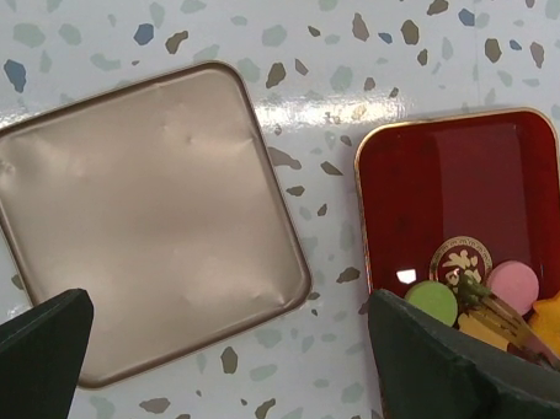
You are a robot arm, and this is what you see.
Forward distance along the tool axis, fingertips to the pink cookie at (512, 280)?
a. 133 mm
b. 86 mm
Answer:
a
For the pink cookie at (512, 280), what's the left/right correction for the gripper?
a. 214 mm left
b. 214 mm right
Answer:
b
